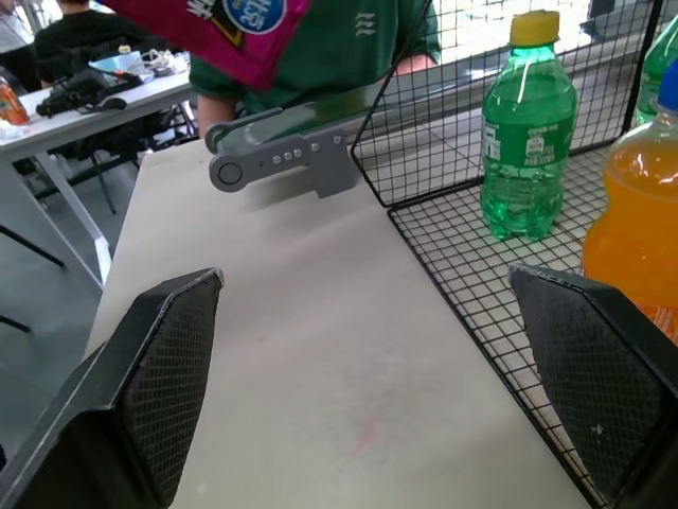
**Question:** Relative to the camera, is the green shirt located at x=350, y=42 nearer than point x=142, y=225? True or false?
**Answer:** false

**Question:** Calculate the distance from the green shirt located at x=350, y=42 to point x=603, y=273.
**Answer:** 630 millimeters

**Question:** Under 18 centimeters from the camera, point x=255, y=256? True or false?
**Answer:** false

